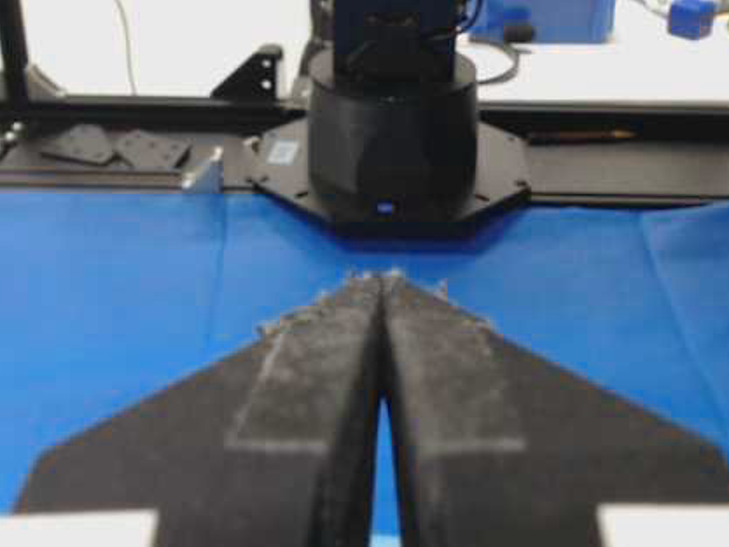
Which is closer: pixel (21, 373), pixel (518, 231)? Pixel (21, 373).
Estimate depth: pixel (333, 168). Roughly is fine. 784 millimetres.
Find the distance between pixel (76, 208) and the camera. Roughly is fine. 820 millimetres.
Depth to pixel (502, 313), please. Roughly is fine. 708 millimetres.
